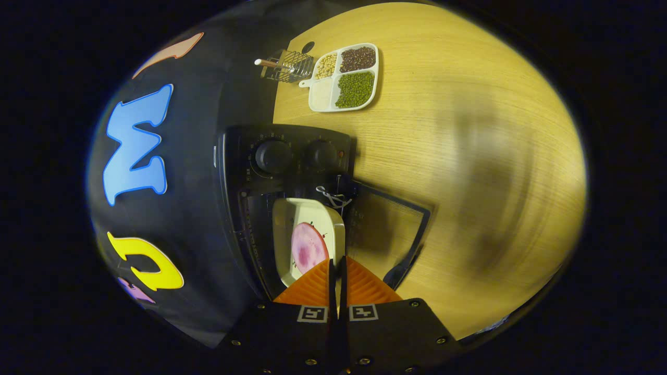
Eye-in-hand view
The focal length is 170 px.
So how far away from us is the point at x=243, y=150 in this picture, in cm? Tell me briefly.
Relative to the camera, the point at x=243, y=150 sits at a depth of 13.1 centimeters.
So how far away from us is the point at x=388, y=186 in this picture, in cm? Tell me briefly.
Relative to the camera, the point at x=388, y=186 sits at a depth of 23.1 centimeters.
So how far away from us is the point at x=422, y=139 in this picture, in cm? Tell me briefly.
Relative to the camera, the point at x=422, y=139 sits at a depth of 17.9 centimeters.
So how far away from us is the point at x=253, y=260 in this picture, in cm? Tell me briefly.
Relative to the camera, the point at x=253, y=260 sits at a depth of 17.5 centimeters.
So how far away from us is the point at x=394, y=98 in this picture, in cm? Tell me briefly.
Relative to the camera, the point at x=394, y=98 sits at a depth of 18.6 centimeters.
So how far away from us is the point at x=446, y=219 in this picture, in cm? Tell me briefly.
Relative to the camera, the point at x=446, y=219 sits at a depth of 17.8 centimeters.
